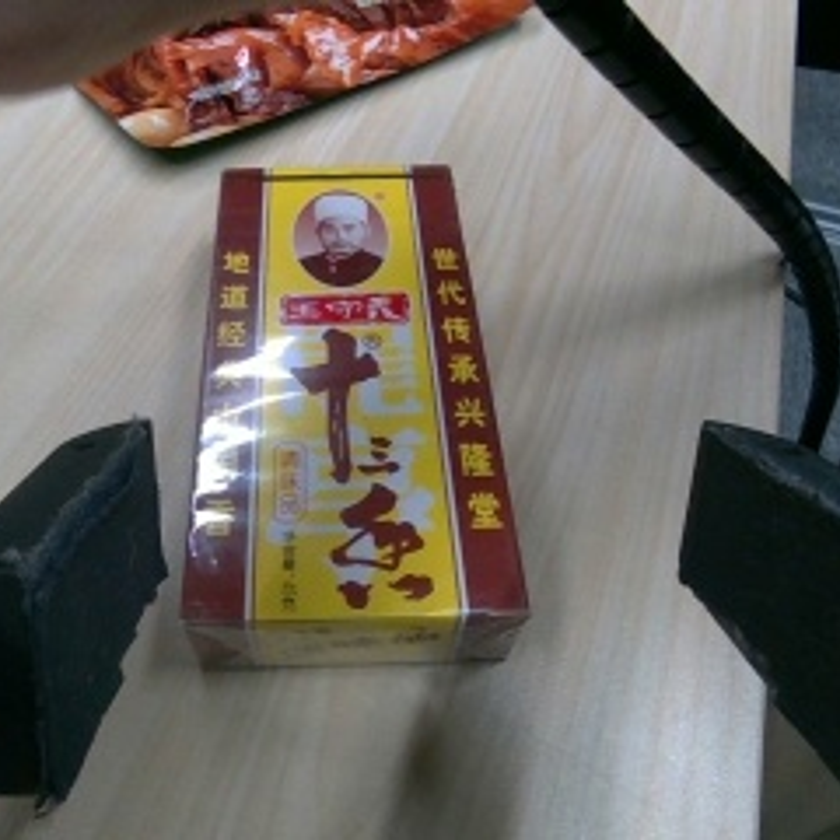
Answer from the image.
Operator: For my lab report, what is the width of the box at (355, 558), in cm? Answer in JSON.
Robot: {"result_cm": 5.7}
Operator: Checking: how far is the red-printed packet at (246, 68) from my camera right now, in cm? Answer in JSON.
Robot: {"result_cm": 24.5}
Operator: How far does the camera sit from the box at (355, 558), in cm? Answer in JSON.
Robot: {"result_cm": 13.1}
